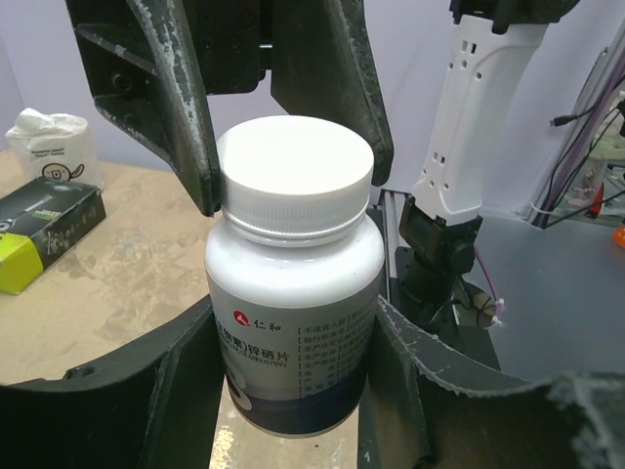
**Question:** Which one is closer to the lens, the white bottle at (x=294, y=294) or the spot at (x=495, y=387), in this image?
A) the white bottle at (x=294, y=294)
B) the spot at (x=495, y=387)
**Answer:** B

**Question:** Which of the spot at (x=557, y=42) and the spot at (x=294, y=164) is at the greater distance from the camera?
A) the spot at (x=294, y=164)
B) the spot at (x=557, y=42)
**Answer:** B

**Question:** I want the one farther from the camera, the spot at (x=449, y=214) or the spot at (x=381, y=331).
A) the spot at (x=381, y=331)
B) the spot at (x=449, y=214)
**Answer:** B

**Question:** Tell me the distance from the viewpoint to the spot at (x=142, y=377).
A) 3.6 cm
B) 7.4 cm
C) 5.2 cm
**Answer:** B

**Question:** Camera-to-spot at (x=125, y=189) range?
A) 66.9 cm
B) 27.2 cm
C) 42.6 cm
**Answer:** A

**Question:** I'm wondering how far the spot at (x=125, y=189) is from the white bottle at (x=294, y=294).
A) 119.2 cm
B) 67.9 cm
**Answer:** B

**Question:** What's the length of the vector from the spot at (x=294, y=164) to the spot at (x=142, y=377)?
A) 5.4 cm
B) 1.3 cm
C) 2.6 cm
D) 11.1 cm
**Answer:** A

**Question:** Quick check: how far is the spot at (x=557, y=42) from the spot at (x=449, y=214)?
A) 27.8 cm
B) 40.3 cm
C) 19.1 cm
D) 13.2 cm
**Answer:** B

